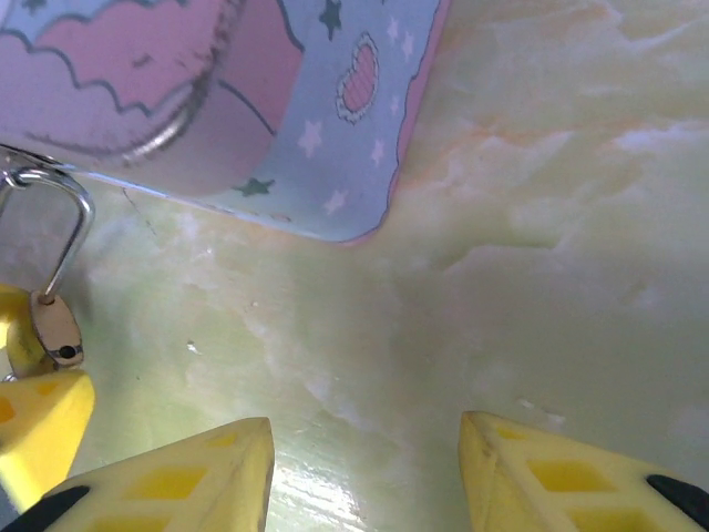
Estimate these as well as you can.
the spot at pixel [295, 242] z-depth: 5.1 inches
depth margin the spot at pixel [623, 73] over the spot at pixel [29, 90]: 1.6 inches
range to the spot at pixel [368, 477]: 4.4 inches
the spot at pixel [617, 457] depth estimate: 2.7 inches
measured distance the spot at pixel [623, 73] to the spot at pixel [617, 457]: 3.4 inches
